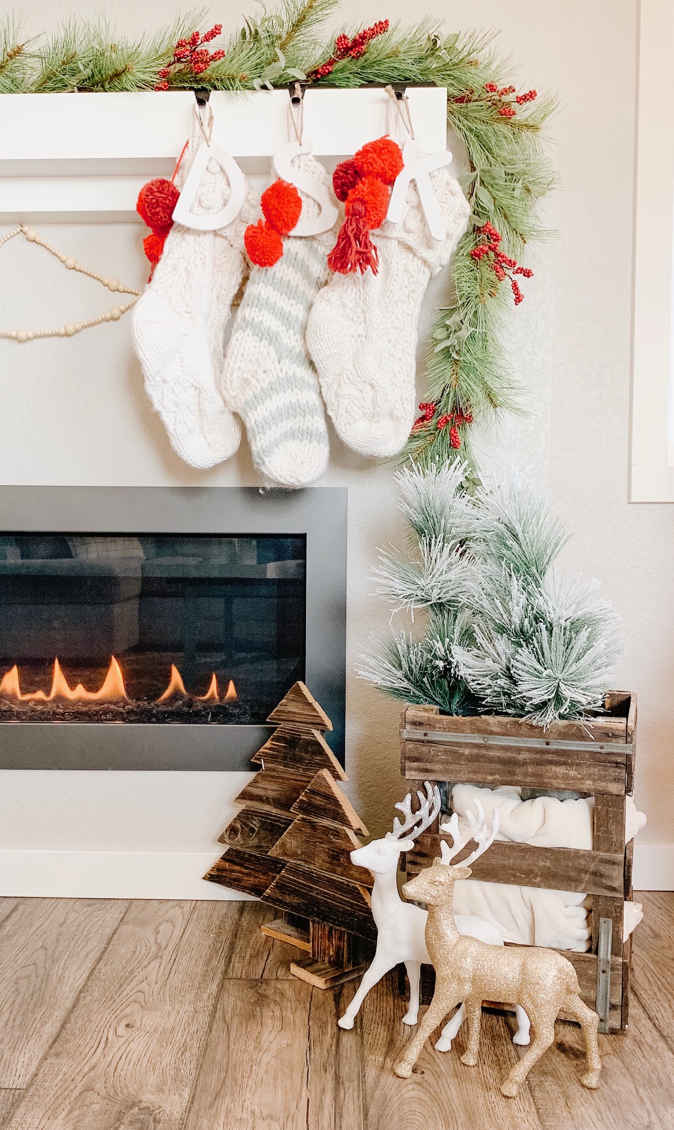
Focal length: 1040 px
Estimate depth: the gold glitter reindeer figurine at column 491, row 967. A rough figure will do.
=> 4 ft
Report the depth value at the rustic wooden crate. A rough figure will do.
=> 5 ft
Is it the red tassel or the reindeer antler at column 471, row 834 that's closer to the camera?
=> The reindeer antler
